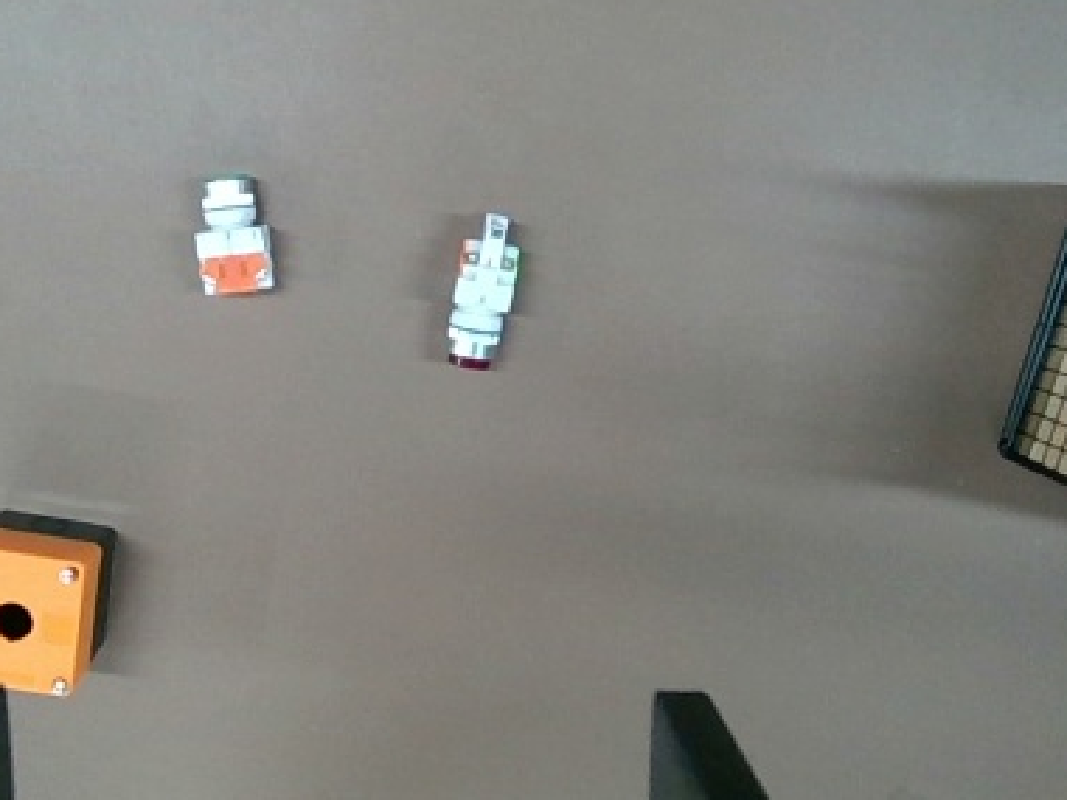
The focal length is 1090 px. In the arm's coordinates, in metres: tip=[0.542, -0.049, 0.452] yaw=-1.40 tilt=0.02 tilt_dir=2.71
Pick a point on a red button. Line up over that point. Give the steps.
Red button: pixel (481, 287)
Going straight down, the gripper lands at: (391, 365)
Gap right in the image ≈ 0.049 m
Gap up in the image ≈ 0.045 m
Image right, in the arm's axes = (cos(yaw), sin(yaw)) = (cos(-1.40), sin(-1.40)) = (0.170, -0.985)
Image up, in the arm's axes = (-sin(yaw), cos(yaw)) = (0.985, 0.170)
Move = gap right × image right + gap up × image up = 0.049 × (0.170, -0.985) + 0.045 × (0.985, 0.170) = (0.053, -0.041) m
Goal = tip + move = (0.542, -0.049) + (0.053, -0.041) = (0.595, -0.090) m
Length of the move = √(0.053² + (-0.041)²) = 0.067 m
Already lined up (within 0.02 m)? 0.067 ≥ 0.02, so no
